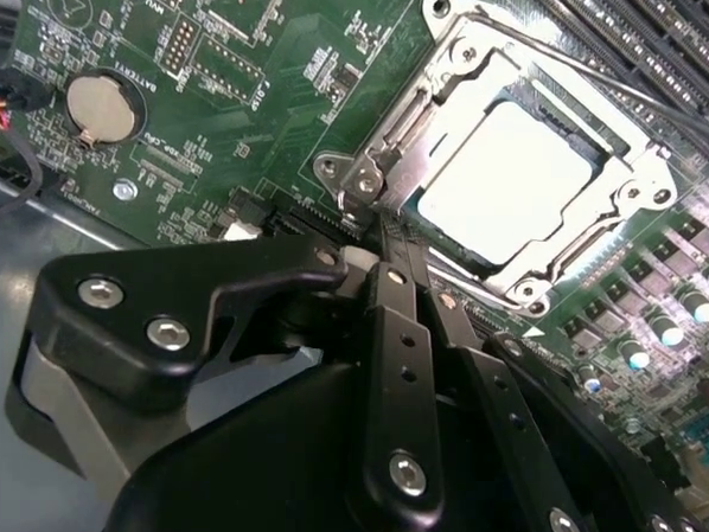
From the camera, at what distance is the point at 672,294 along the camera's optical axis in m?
0.171

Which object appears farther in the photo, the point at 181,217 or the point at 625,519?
the point at 181,217

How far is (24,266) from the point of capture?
0.140 meters

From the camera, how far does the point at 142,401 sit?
68 mm

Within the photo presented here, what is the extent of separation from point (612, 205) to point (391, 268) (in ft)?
0.276

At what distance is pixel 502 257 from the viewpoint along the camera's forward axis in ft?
0.519

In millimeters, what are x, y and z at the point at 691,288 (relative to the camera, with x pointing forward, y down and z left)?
(169, 8, -124)

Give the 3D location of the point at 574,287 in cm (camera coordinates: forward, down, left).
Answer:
(17.2, 0.8, -8.1)

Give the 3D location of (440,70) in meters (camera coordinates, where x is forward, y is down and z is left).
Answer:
(0.131, -0.054, -0.024)

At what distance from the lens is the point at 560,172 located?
14.2 cm

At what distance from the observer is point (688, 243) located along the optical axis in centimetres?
15.8

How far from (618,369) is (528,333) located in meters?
0.045

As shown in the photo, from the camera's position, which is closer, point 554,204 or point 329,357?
point 329,357

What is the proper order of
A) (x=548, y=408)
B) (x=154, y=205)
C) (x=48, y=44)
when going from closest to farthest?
(x=548, y=408), (x=48, y=44), (x=154, y=205)

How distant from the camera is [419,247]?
0.471ft

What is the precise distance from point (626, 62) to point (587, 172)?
0.103 feet

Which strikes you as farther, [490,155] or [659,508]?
[490,155]

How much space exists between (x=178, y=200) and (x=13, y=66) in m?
0.060

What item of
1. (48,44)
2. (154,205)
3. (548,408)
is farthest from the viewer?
(154,205)

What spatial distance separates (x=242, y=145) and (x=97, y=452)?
0.349ft

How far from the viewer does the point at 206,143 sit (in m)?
0.150

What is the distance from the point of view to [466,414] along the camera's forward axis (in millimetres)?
89

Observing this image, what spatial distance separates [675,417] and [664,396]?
0.049 ft
